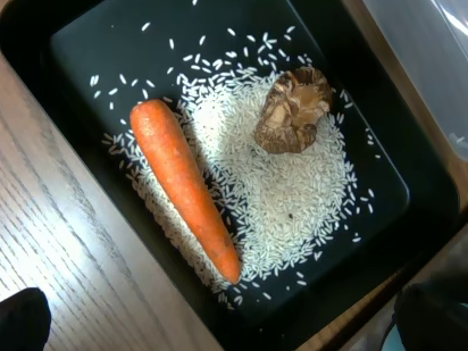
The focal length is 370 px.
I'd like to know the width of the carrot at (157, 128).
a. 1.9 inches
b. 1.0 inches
b. 1.0 inches
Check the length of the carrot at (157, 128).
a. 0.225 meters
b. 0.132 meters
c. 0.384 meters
b. 0.132 meters
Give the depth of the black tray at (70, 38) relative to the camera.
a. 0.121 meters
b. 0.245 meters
b. 0.245 meters
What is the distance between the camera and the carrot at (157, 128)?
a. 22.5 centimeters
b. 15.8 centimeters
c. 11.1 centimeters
a. 22.5 centimeters
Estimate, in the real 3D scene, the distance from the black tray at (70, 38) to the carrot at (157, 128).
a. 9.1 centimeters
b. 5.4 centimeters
a. 9.1 centimeters
